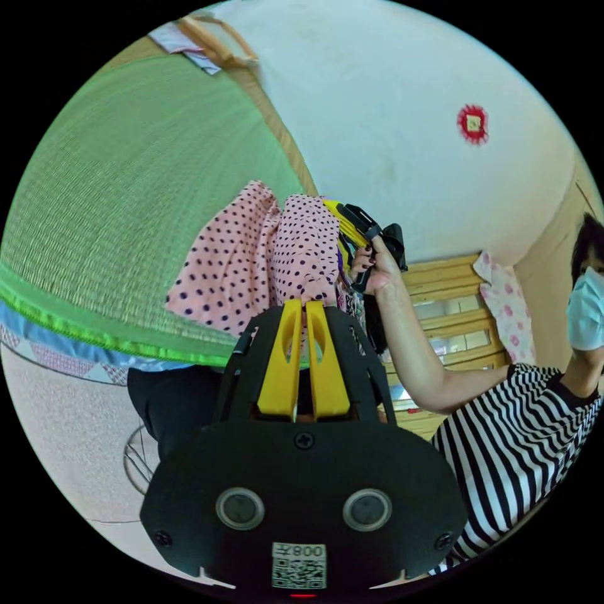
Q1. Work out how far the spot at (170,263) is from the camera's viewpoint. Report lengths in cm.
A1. I'd say 19.6 centimetres.

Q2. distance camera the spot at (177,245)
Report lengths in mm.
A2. The camera is 208 millimetres from the spot at (177,245).

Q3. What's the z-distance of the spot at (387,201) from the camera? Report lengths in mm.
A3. It's about 1220 millimetres away.

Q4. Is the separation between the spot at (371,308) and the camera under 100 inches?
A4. yep

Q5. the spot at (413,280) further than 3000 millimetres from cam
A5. nope

